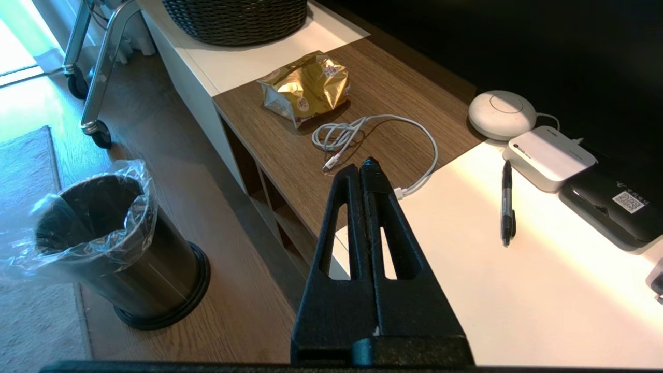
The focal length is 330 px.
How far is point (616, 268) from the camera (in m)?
0.390
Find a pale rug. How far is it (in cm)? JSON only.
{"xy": [42, 340], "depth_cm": 74.9}
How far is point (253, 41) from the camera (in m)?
0.713
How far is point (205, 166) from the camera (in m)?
1.080
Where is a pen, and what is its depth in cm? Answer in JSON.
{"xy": [507, 182], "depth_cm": 47.0}
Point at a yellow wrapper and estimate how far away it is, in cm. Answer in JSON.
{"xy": [307, 86], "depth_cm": 53.8}
